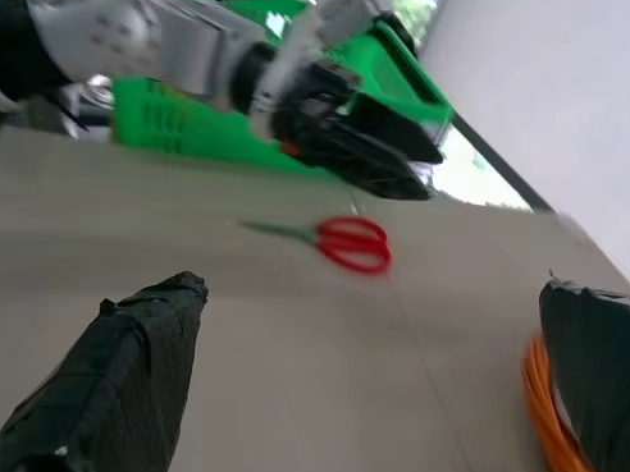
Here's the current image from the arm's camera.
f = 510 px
Query: How far back from the lens is the red-handled scissors near column 345, row 241 in inches?
Result: Somewhere near 19.1 in.
Query: How far back from the lens is the surface at column 197, row 19 in inches?
Result: Somewhere near 12.4 in.
Query: How far back from the lens is the surface at column 605, row 310 in inches?
Result: Somewhere near 3.1 in.
Query: How far back from the lens is the surface at column 163, row 59 in inches?
Result: Somewhere near 12.8 in.
Query: How far back from the lens is the surface at column 138, row 60 in inches?
Result: Somewhere near 12.6 in.
